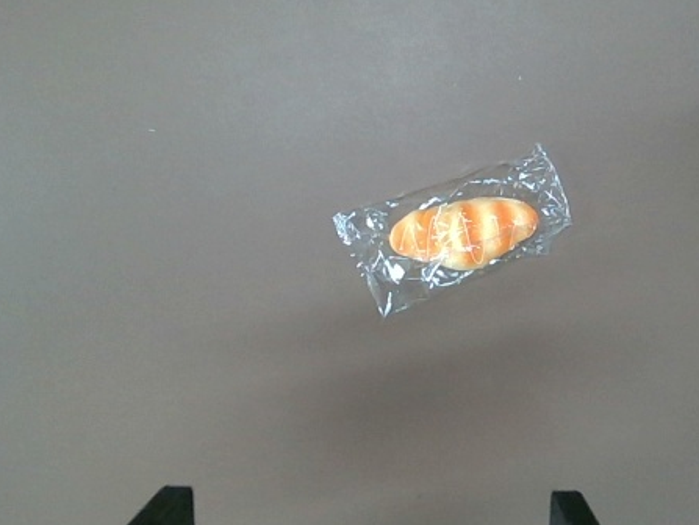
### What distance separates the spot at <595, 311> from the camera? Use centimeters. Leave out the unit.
55.7

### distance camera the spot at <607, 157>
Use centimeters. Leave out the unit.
53.5

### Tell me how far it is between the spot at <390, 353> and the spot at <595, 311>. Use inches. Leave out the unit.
7.9

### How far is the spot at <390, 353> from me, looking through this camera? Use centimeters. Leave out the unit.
58.3

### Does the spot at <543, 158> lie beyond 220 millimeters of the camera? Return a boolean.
True

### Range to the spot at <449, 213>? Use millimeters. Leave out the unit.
542

